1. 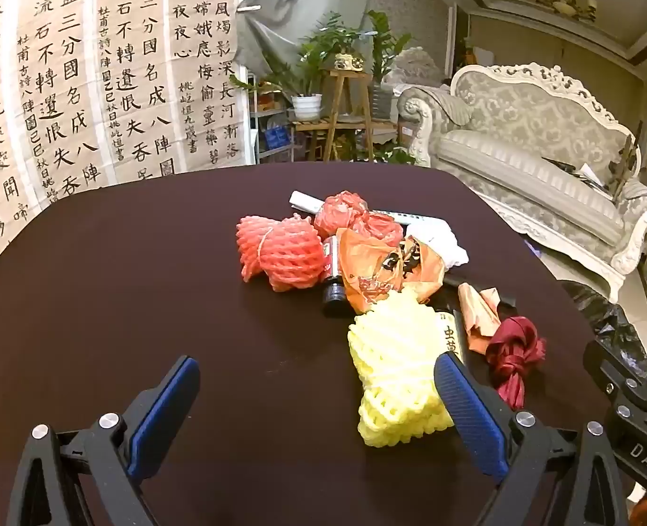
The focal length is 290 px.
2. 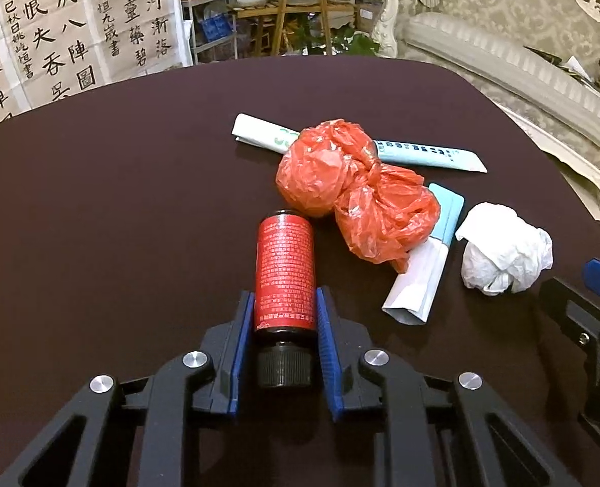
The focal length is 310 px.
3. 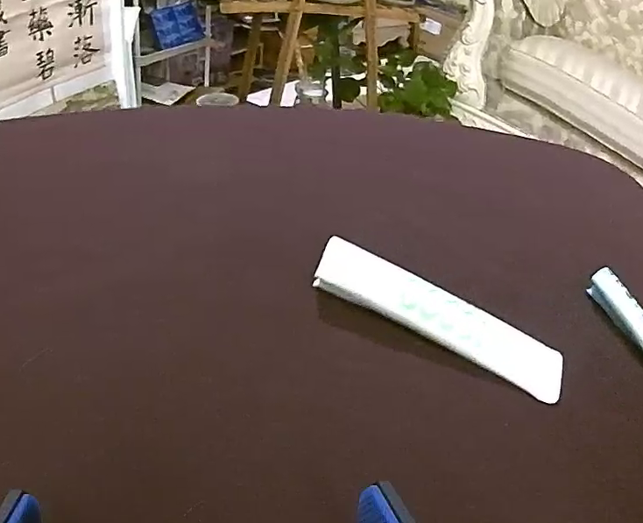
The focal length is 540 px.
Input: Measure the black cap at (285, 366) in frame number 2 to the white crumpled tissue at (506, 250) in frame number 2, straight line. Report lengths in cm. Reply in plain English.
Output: approx 10.8 centimeters
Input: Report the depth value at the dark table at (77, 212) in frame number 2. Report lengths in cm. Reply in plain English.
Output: That's 15.6 centimeters.
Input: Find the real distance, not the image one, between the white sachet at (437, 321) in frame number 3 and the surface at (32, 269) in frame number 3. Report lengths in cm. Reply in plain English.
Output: Estimated: 14.5 centimeters.
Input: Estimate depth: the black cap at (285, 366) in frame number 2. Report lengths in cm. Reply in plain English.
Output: 9.8 centimeters or so.
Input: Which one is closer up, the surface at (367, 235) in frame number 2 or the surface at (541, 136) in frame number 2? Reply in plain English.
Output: Looks like the surface at (367, 235) in frame number 2.
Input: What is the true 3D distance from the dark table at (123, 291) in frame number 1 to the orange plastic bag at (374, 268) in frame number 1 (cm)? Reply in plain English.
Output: Roughly 20.7 centimeters in a straight line.
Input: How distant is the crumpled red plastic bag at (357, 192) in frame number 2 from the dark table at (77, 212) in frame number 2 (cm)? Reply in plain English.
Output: It comes to 16.4 centimeters.
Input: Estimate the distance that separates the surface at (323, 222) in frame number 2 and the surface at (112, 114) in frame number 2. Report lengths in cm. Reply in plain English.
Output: Roughly 21.7 centimeters in a straight line.
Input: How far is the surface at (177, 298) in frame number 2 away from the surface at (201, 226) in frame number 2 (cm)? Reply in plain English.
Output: Best guess: 4.2 centimeters.
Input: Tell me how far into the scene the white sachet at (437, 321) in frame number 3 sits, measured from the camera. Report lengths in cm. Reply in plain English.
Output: Around 17.6 centimeters.
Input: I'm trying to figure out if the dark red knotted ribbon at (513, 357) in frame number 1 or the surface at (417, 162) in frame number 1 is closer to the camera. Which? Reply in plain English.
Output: The dark red knotted ribbon at (513, 357) in frame number 1 is nearer.
